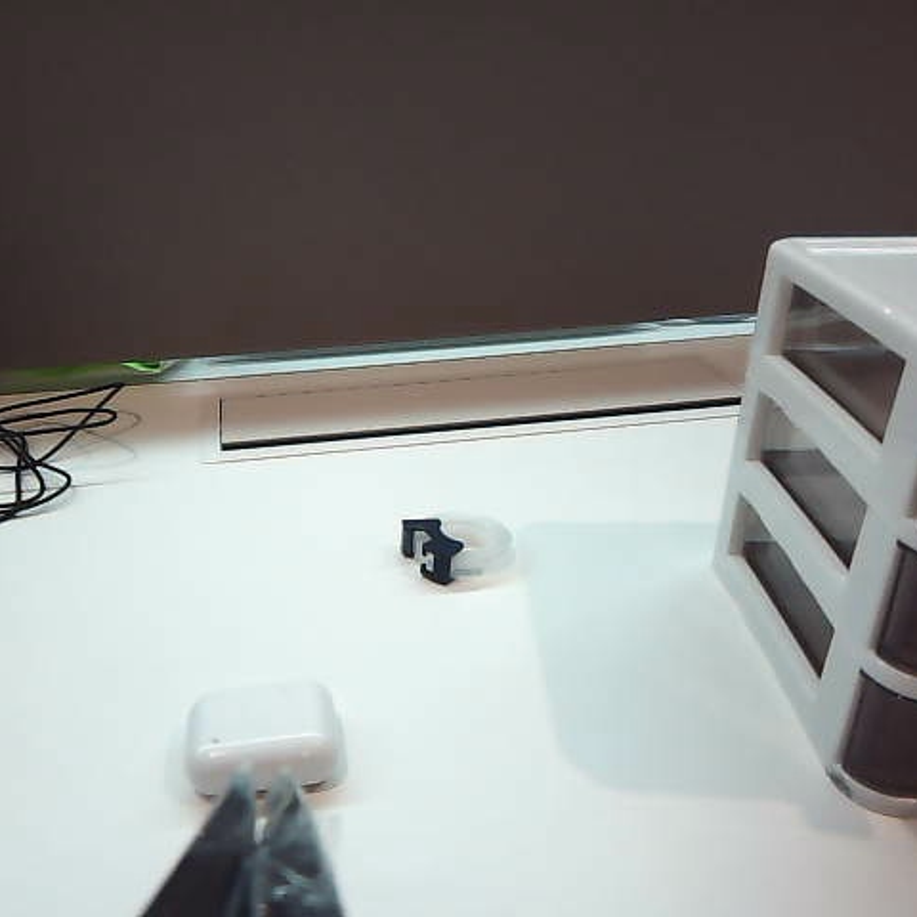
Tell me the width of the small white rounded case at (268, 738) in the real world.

3.8 cm.

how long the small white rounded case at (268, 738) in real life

5.6 cm.

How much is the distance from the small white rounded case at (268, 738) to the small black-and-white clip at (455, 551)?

15.3 cm.

